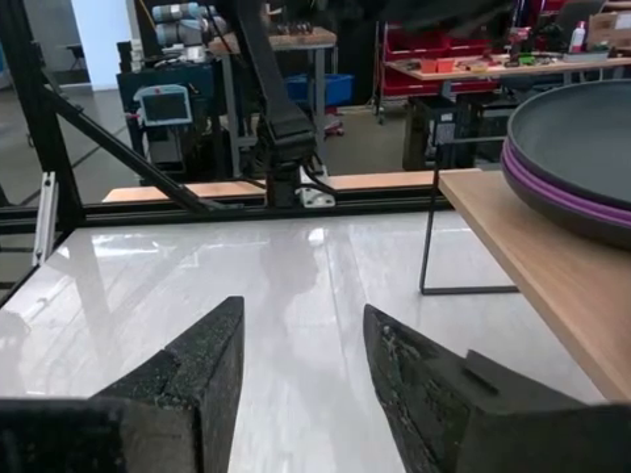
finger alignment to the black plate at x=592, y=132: right by 10.5in, up by 0.6in
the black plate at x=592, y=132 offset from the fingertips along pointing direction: 10.4in
